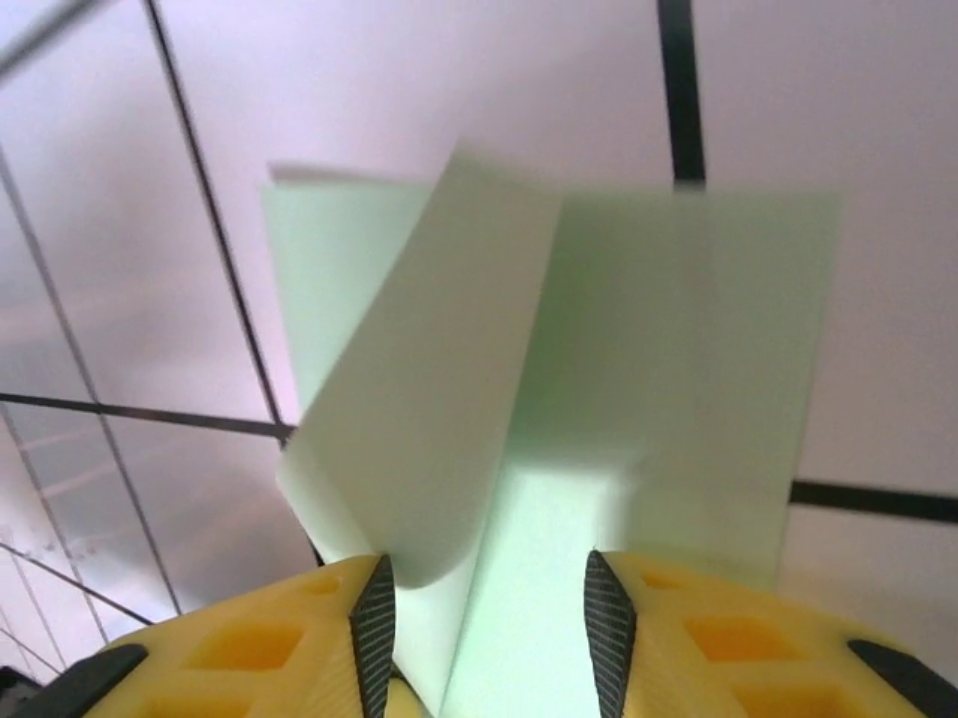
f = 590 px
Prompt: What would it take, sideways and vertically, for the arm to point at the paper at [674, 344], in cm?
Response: 2.5 centimetres right, 3.9 centimetres up

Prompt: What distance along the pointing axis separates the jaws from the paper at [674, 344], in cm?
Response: 0.6 centimetres

